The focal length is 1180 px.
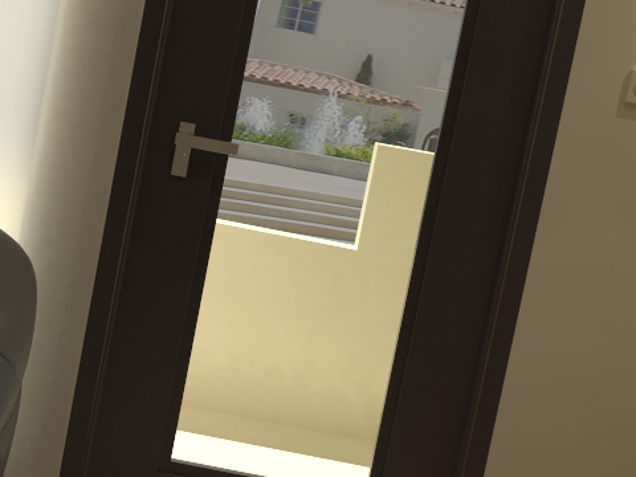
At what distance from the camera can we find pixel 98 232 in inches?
109

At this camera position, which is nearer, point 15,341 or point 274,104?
point 15,341

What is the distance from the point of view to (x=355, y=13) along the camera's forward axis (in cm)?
280

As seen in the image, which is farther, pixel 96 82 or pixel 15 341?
pixel 96 82

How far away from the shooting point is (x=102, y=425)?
114 inches

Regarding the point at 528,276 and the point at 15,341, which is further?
the point at 528,276

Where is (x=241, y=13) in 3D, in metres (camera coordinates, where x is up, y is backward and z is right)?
(0.53, -2.75, -0.18)

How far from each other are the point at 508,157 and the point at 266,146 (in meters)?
0.57

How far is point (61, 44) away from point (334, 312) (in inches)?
36.5

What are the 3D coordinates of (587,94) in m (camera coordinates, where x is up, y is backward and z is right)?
(0.34, -2.81, 0.63)

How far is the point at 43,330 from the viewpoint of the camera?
2.80 m

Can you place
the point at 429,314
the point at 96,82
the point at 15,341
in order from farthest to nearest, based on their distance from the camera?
1. the point at 429,314
2. the point at 96,82
3. the point at 15,341

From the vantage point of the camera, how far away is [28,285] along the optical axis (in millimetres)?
2523

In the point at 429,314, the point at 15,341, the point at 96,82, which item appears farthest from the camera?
the point at 429,314

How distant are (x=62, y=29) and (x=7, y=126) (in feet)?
0.87

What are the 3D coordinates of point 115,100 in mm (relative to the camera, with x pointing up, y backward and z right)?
(325, -2727, -475)

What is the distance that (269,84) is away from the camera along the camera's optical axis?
2817mm

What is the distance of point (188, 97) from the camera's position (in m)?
2.78

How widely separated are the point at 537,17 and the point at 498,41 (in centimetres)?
10

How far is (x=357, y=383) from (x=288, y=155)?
1.93 feet

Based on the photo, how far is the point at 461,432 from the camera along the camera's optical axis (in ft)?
9.68

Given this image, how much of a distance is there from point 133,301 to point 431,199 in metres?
0.76

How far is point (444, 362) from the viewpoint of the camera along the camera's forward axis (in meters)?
2.92
